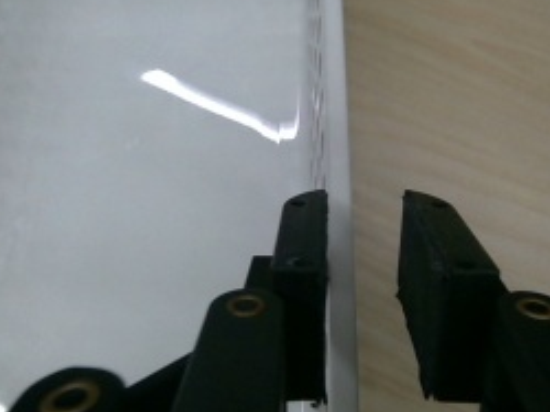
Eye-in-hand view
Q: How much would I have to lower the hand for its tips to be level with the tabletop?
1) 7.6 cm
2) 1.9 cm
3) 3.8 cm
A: 1)
